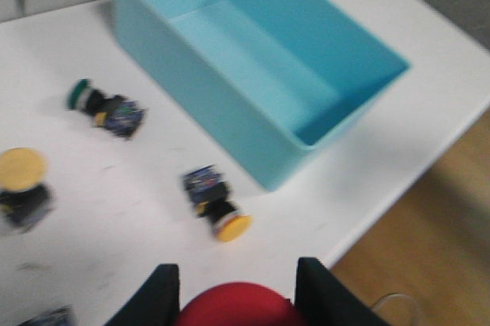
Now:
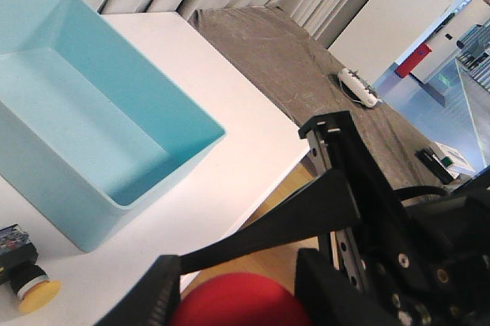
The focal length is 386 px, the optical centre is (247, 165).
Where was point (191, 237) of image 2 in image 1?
[370, 183]
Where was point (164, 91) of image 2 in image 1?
[338, 27]
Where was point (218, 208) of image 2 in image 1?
[399, 153]
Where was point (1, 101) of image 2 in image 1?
[194, 51]
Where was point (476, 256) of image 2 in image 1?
out of view
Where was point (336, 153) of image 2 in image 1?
moved
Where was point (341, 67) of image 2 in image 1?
out of view
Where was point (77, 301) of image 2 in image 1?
[265, 235]
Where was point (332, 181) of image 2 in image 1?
moved
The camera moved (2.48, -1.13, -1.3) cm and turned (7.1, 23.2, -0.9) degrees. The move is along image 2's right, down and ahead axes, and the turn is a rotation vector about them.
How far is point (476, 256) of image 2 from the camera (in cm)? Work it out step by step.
Same point in image 1: out of view, so can't triangulate
Depth by eye ≈ 14.9 cm
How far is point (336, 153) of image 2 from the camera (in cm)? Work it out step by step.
Same point in image 1: it moved, so can't triangulate
Depth by eye ≈ 17.8 cm
